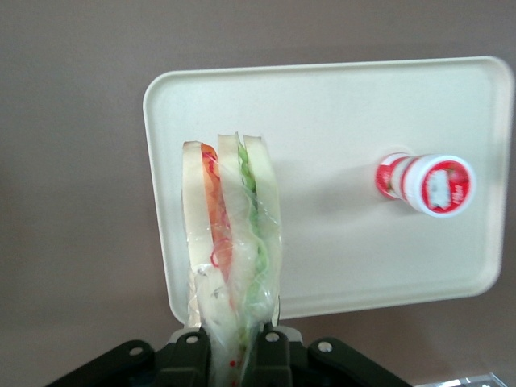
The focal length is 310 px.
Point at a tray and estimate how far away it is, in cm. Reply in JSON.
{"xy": [363, 251], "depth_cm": 35.1}
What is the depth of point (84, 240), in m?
0.321
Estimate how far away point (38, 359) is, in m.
0.340
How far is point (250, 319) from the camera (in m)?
0.123
